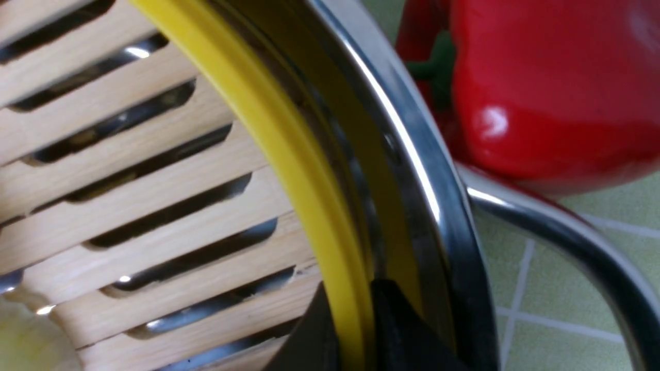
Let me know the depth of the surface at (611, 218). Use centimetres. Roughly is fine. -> Maybe 15 cm.
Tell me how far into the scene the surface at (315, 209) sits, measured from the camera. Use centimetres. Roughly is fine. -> Close to 8 cm.
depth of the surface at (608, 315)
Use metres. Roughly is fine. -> The depth is 0.16 m.
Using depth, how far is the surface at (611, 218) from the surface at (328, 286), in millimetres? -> Roughly 112 mm in a straight line.
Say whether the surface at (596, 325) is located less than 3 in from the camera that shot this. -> Nope
